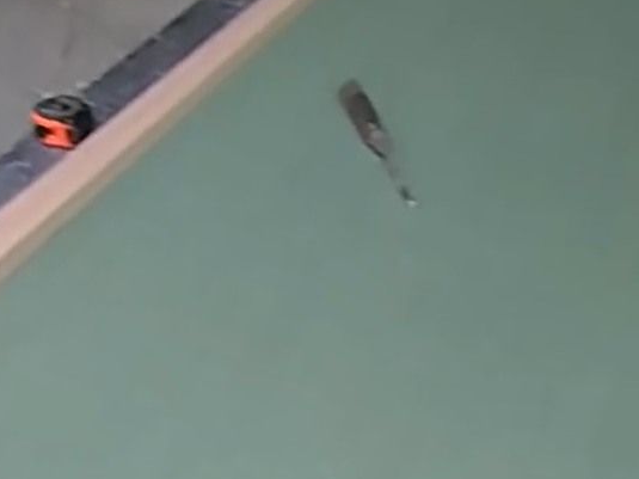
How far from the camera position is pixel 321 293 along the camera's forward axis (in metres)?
0.880

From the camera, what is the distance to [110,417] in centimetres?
75.9

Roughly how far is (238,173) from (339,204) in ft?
0.408

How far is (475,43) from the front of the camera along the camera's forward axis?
3.852 ft

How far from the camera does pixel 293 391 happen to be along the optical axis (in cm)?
78.8

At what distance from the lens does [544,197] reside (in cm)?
100.1

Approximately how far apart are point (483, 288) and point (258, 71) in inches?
18.35

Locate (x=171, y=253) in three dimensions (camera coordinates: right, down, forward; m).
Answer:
(-0.150, 0.015, 0.917)

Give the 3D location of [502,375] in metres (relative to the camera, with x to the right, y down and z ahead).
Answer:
(0.164, 0.122, 0.803)

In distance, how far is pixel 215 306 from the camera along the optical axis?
865 mm

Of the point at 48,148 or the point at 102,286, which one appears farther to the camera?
the point at 48,148

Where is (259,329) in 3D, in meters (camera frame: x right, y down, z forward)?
(-0.056, 0.084, 0.845)

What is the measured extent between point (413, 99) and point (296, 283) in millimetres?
364

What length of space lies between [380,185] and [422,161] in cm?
6.5

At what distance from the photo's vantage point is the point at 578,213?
3.187 feet

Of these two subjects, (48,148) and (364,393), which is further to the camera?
(48,148)

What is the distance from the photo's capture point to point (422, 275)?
0.915 meters

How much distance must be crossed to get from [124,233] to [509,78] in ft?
1.707

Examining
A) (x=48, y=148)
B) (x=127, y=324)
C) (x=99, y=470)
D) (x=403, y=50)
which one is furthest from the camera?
(x=403, y=50)

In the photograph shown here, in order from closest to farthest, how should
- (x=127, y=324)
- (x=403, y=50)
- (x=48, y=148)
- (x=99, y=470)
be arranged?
(x=99, y=470) < (x=127, y=324) < (x=48, y=148) < (x=403, y=50)

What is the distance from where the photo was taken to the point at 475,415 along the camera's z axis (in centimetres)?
77.2

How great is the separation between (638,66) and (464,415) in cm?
50.6
